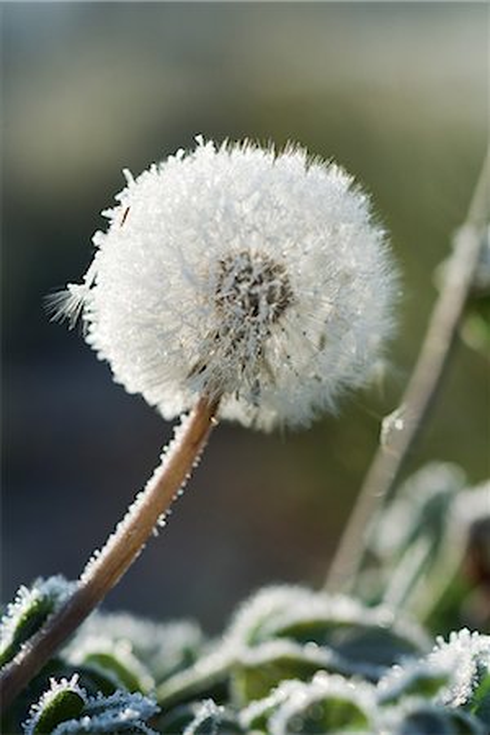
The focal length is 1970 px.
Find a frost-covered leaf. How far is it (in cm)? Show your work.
Pixel: (312, 639)
Endpoints: (226, 644), (423, 634)
Apparent span = √((423 − 226)² + (644 − 634)²) = 197 px
Real span ≈ 2.5 cm
Distance from the camera = focal length × real span / apparent span = 1970 × 2.5 / 197 = 25.0 cm
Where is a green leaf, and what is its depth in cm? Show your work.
Pixel: (353, 641)
Endpoints: (278, 628), (418, 652)
Apparent span = √((418 − 278)² + (652 − 628)²) = 142 px
Real span ≈ 1.8 cm
Distance from the camera = focal length × real span / apparent span = 1970 × 1.8 / 142 = 25.0 cm
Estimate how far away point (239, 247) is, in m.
0.207
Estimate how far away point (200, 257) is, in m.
0.206
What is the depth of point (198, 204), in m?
0.204
